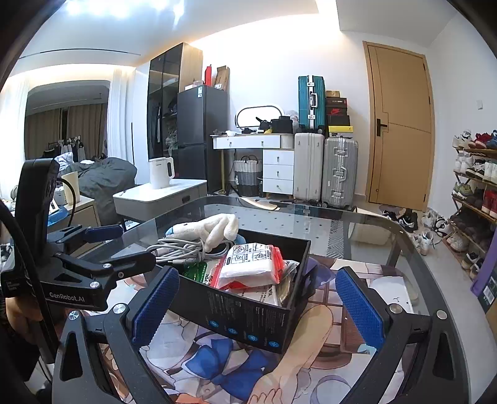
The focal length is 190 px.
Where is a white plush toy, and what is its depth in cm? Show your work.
Pixel: (221, 226)
Endpoints: (200, 220), (208, 252)
Span in pixels = sqrt((208 - 200)^2 + (252 - 220)^2) = 33 px
Physical span: about 3.7 cm
Distance = focal length * physical span / span in pixels = 190 * 3.7 / 33 = 21.3 cm
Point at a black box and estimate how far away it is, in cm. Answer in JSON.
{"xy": [263, 326], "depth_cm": 14.4}
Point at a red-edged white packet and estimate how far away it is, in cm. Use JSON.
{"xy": [254, 264], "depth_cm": 16.3}
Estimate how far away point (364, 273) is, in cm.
26.9
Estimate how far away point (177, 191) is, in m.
1.164
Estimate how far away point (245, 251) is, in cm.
18.6
